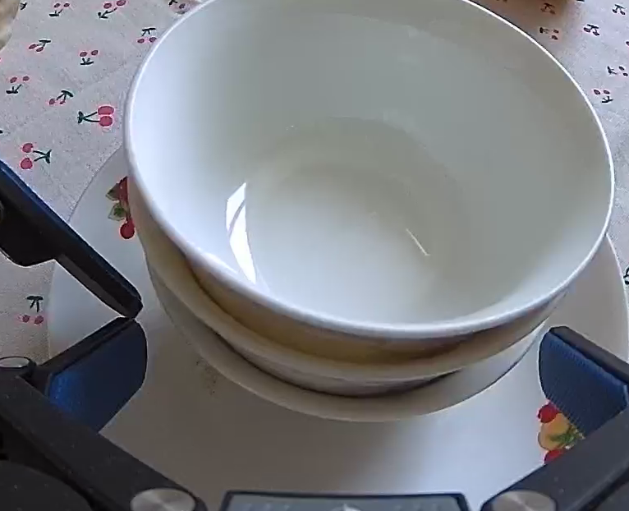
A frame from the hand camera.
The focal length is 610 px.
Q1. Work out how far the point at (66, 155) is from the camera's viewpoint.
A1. 259 millimeters

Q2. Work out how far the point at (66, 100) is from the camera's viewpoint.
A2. 276 millimeters

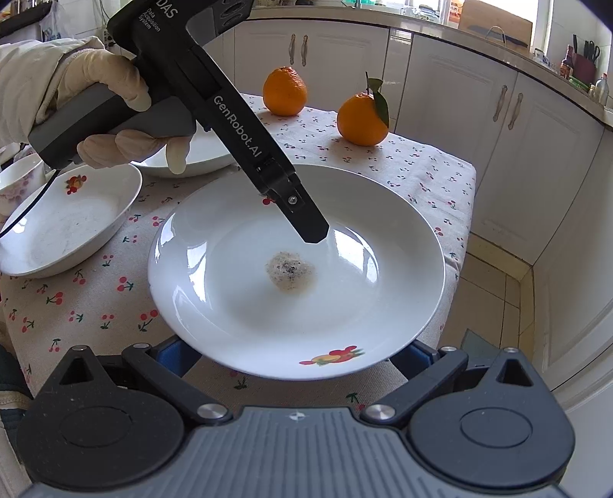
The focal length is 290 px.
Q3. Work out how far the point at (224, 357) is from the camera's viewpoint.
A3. 103 millimeters

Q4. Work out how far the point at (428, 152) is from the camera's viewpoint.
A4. 413 millimeters

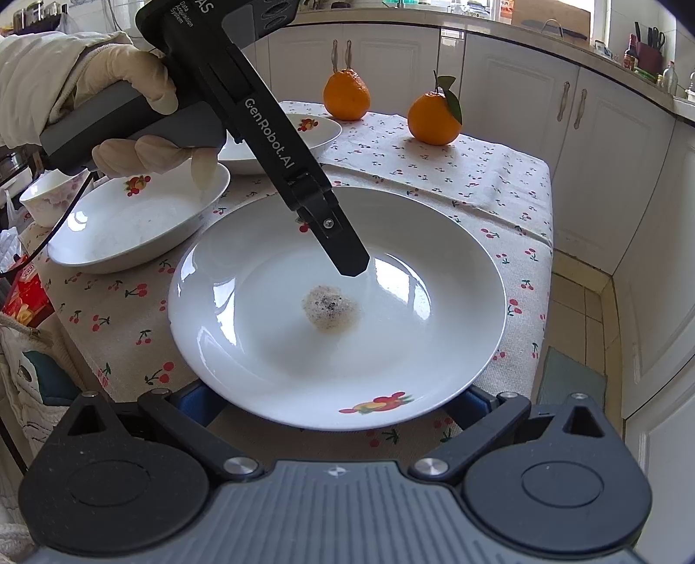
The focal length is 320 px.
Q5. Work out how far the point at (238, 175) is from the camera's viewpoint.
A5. 333 millimeters

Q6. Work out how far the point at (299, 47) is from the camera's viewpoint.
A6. 1030 millimeters

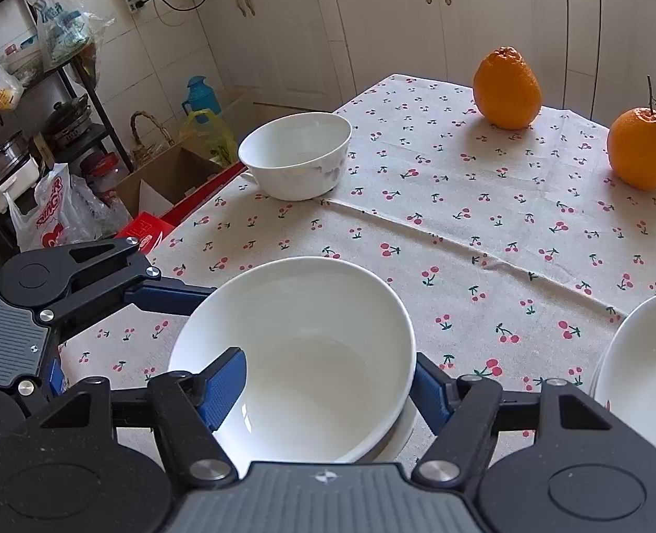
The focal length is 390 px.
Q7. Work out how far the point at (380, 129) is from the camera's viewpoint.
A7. 437 millimeters

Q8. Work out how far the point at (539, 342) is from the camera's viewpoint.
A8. 226 millimeters

